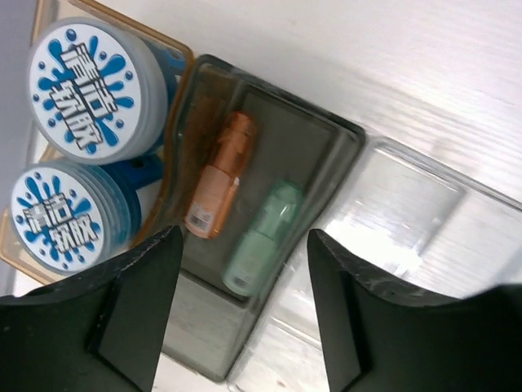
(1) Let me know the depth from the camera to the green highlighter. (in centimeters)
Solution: 21.0
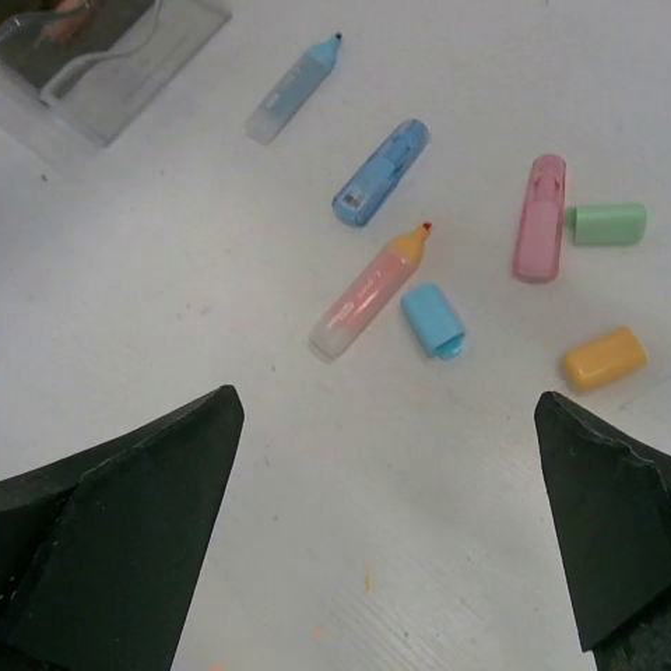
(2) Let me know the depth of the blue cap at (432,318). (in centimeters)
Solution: 31.4
